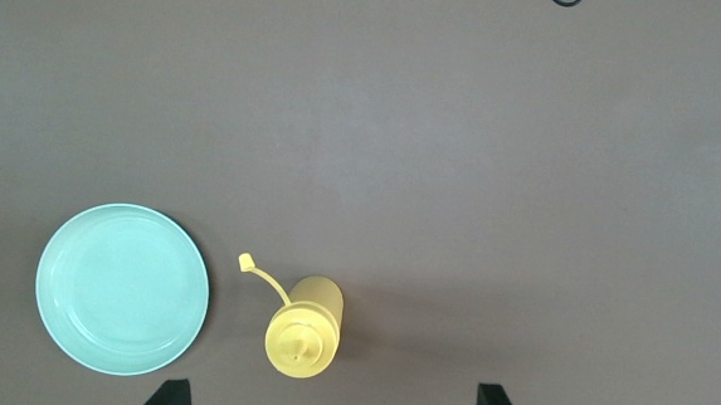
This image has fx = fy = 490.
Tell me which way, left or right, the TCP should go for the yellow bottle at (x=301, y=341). left
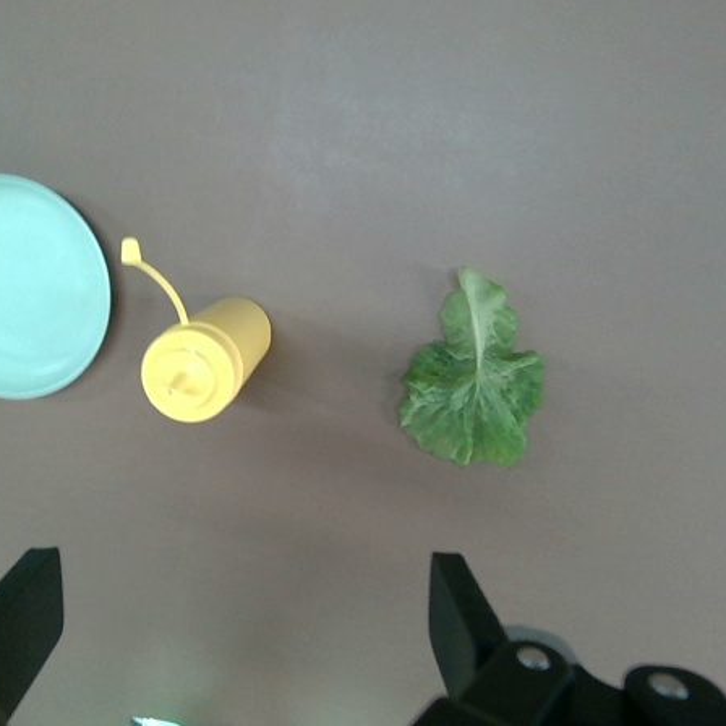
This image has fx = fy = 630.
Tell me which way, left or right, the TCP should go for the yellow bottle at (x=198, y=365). left
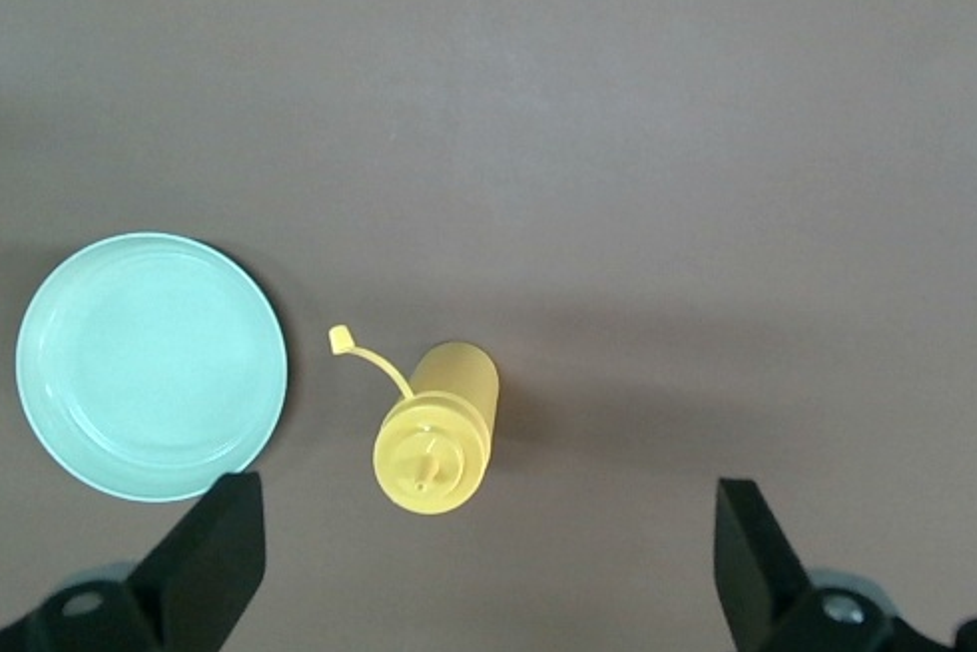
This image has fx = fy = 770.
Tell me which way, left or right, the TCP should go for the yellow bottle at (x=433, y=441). left
